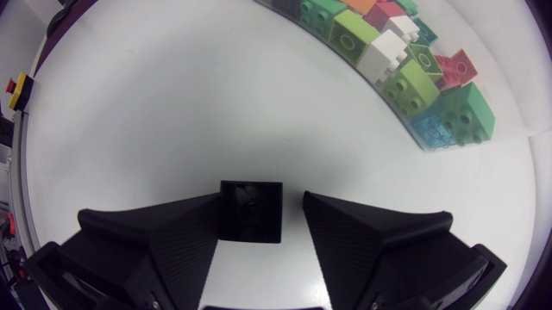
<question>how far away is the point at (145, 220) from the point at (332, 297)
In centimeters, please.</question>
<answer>Approx. 8.2 cm.</answer>
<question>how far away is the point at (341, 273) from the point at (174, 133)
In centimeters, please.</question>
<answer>Approx. 13.0 cm.</answer>
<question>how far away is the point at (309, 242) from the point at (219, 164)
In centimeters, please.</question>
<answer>Approx. 7.5 cm.</answer>
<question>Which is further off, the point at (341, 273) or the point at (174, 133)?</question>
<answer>The point at (174, 133).</answer>
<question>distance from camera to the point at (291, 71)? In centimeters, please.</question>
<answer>Approx. 13.7 cm.</answer>
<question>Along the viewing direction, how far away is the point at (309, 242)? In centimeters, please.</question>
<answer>Approx. 10.9 cm.</answer>
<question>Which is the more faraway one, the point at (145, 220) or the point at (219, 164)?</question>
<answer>The point at (219, 164).</answer>
